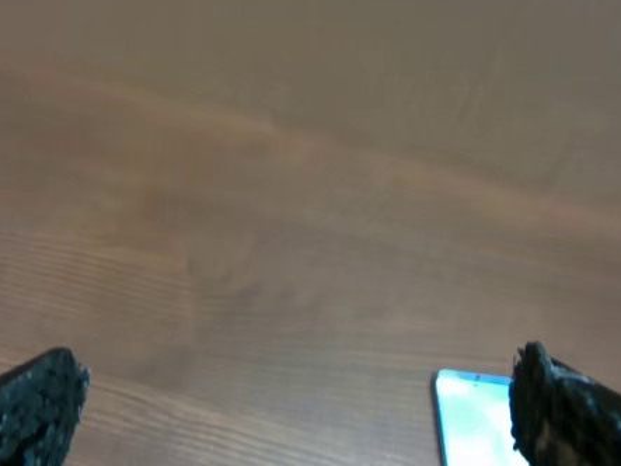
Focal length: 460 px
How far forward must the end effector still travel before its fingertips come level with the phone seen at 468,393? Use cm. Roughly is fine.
20
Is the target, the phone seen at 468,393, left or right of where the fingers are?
right
